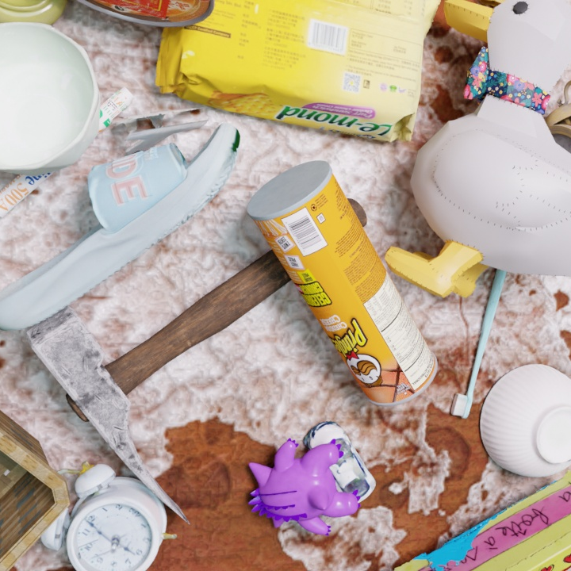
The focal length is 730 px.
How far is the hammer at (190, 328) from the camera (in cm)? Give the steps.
Edges: (272, 250), (168, 506)
True size across the line of sight ≈ 24.5 cm
Apparent size = √((272 - 168)² + (506 - 250)²) = 276 px
Distance = focal length · true size / apparent size = 730 · 24.5 / 276 = 64.8 cm
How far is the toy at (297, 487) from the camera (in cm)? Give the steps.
Edges: (248, 502), (358, 502)
True size across the line of sight ≈ 10.1 cm
Apparent size = 358 - 248 = 110 px
Distance = focal length · true size / apparent size = 730 · 10.1 / 110 = 67.0 cm
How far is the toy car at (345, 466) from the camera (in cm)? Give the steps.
Edges: (314, 426), (369, 496)
True size across the line of sight ≈ 8.5 cm
Apparent size = √((369 - 314)² + (496 - 426)²) = 89 px
Distance = focal length · true size / apparent size = 730 · 8.5 / 89 = 69.7 cm
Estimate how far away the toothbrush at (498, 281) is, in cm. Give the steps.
Edges: (500, 269), (458, 416)
True size across the line of sight ≈ 15.4 cm
Apparent size = √((500 - 458)² + (416 - 269)²) = 153 px
Distance = focal length · true size / apparent size = 730 · 15.4 / 153 = 73.5 cm
